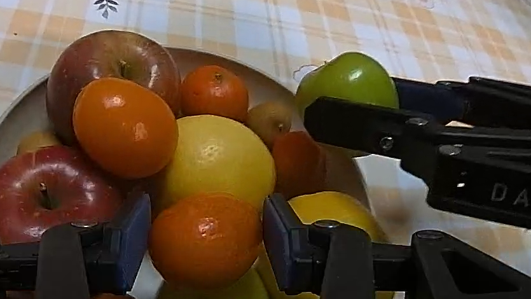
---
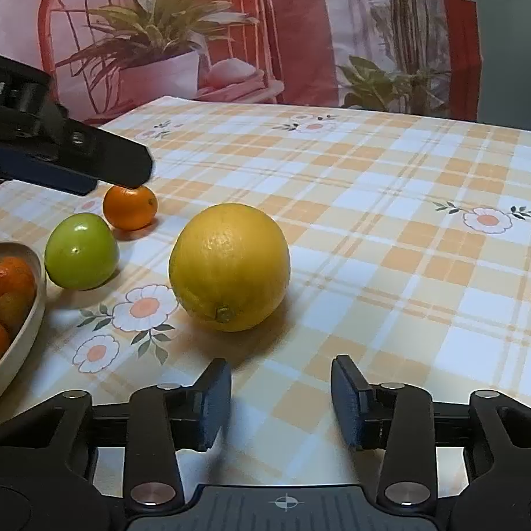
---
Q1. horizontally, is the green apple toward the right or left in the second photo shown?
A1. left

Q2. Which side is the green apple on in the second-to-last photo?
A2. right

